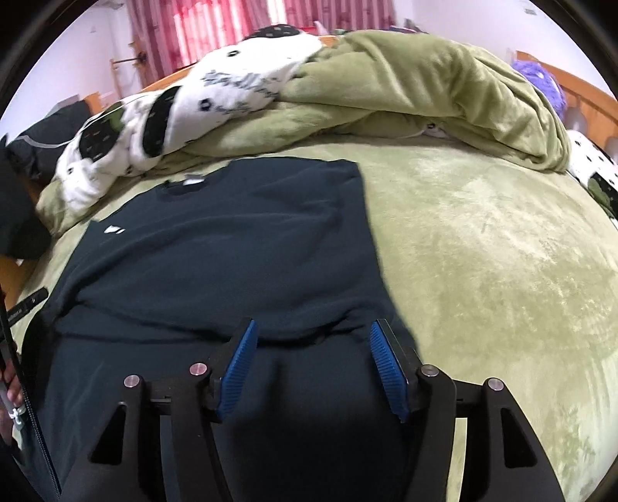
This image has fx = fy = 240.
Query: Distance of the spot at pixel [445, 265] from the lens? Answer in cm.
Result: approx. 21 cm
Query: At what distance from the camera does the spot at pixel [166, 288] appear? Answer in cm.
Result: approx. 19 cm
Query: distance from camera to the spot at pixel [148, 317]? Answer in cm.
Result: approx. 19 cm
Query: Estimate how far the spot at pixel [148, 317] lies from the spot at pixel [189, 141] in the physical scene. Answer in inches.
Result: approx. 15 in
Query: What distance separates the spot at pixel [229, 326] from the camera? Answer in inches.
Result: approx. 7 in
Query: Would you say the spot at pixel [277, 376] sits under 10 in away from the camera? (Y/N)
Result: Y
